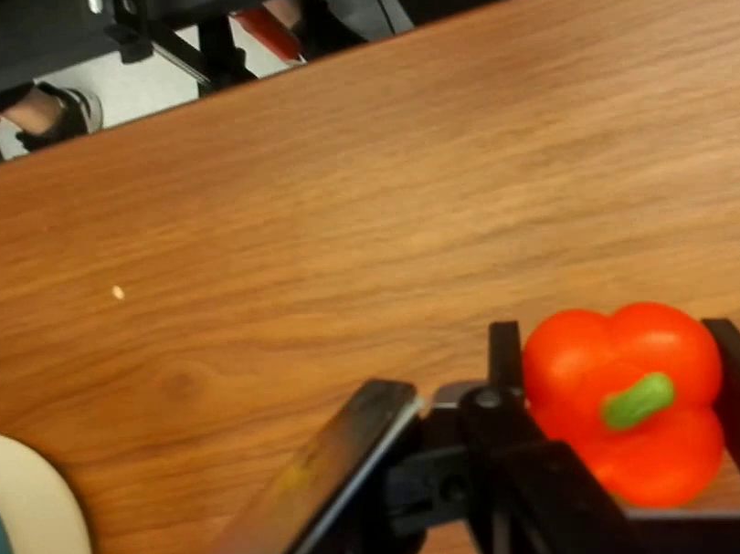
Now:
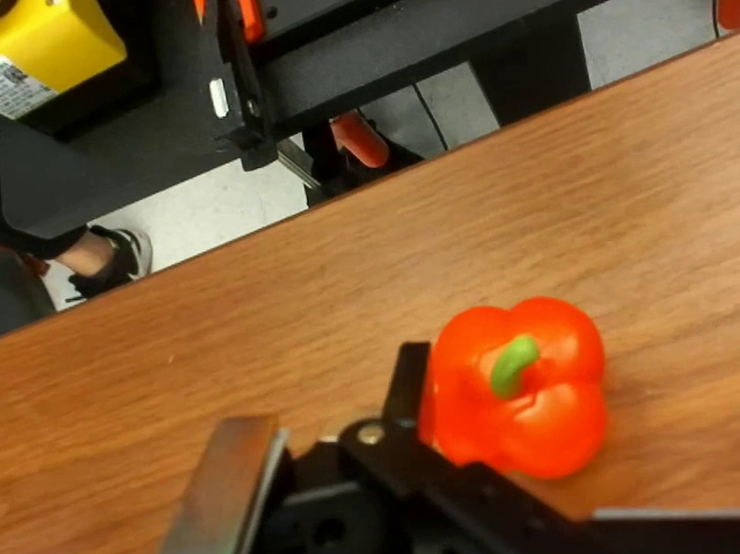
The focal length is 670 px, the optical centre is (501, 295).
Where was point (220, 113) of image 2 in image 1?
[95, 9]
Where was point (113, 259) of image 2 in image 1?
[61, 119]
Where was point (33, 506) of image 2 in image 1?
out of view
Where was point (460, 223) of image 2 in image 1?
[291, 135]
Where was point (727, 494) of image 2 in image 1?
[469, 375]
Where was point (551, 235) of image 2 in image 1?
[363, 154]
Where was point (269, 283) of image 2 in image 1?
[130, 171]
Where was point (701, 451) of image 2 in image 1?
[454, 341]
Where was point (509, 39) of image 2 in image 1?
out of view
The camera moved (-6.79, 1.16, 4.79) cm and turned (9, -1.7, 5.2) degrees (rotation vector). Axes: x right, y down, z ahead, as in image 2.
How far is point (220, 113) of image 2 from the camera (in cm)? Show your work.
Same point in image 1: (95, 9)
Lens distortion: small
Without the rotation = (95, 9) rotated by (-9, 1.7, -5.2) degrees = (122, 164)
Disparity in x = 122 - 220 = -98 px
Pixels from centre = 122 - 501 = -379 px
Depth = (focal length * move right - pixels from centre * move ahead) / disparity = (670 * (-6.79) - (-379) * 4.79) / (-98) = (-4549.3 - (-1815.41)) / (-98) = -2733.89 / (-98) = 27.9 cm
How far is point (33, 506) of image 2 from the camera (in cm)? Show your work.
Same point in image 1: out of view, so can't triangulate
Estimated depth ~ 25.8 cm
